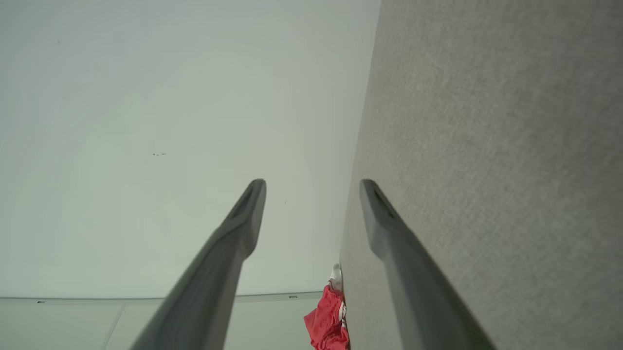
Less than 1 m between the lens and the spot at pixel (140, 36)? yes
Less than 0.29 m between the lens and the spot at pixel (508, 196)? yes
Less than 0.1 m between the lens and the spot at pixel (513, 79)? no
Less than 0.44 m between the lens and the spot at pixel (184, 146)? no
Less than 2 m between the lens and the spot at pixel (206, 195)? yes
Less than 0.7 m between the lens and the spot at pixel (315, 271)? no
